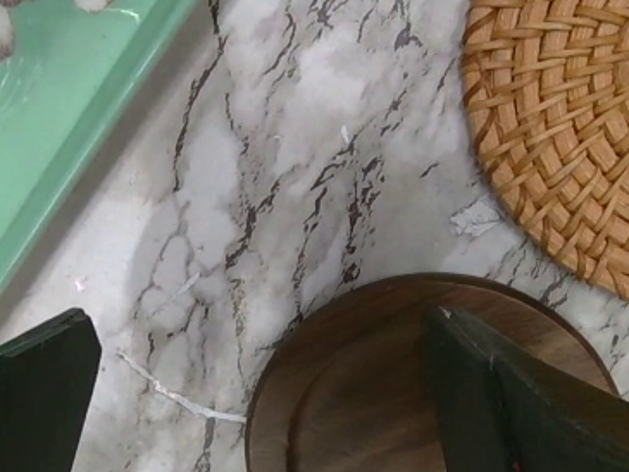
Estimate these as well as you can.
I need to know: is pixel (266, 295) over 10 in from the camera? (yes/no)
no
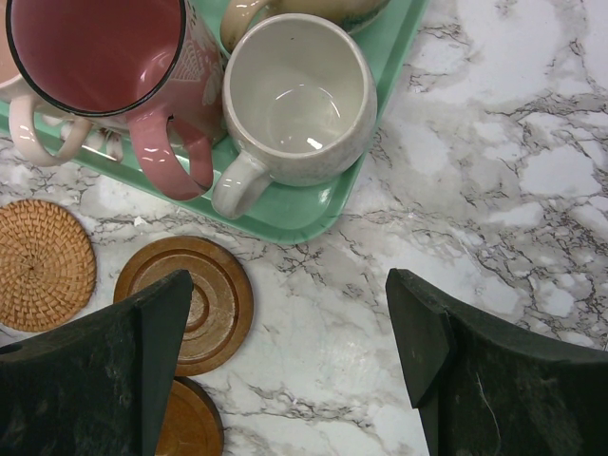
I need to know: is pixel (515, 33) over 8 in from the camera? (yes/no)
yes
